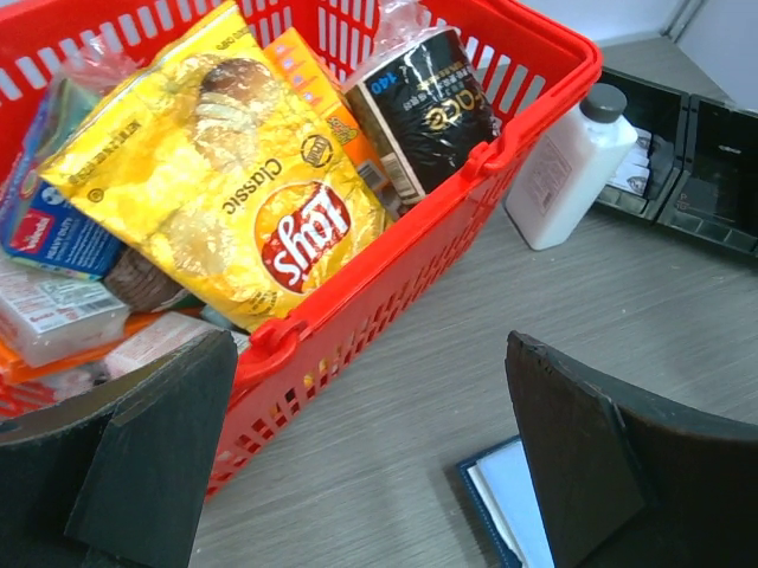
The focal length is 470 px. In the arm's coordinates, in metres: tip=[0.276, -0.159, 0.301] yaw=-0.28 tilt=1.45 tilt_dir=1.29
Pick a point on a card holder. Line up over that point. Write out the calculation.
Card holder: pixel (496, 515)
Where the gripper would land: (354, 491)
Offset right in the picture ~ 0.107 m
Offset up in the picture ~ -0.022 m
Picture right, in the arm's axes = (cos(yaw), sin(yaw)) = (cos(-0.28), sin(-0.28)) = (0.961, -0.276)
Picture up, in the arm's axes = (-sin(yaw), cos(yaw)) = (0.276, 0.961)
Move = offset right * picture right + offset up * picture up = 0.107 * (0.961, -0.276) + (-0.022) * (0.276, 0.961) = (0.097, -0.051) m
Goal = tip + move = (0.276, -0.159) + (0.097, -0.051) = (0.373, -0.210) m
Length of the move = sqrt(0.097**2 + (-0.051)**2) = 0.110 m
Lined up before moving (within 0.02 m)? 0.110 >= 0.02, so no
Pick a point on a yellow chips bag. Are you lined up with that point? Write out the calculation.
Yellow chips bag: pixel (237, 202)
Where the gripper would land: (354, 491)
Offset right in the picture ~ -0.091 m
Offset up in the picture ~ 0.164 m
Picture right, in the arm's axes = (cos(yaw), sin(yaw)) = (cos(-0.28), sin(-0.28)) = (0.961, -0.276)
Picture up, in the arm's axes = (-sin(yaw), cos(yaw)) = (0.276, 0.961)
Move = offset right * picture right + offset up * picture up = -0.091 * (0.961, -0.276) + 0.164 * (0.276, 0.961) = (-0.042, 0.183) m
Goal = tip + move = (0.276, -0.159) + (-0.042, 0.183) = (0.234, 0.024) m
Length of the move = sqrt((-0.042)**2 + 0.183**2) = 0.188 m
Lined up (within 0.02 m)? 0.188 >= 0.02, so no
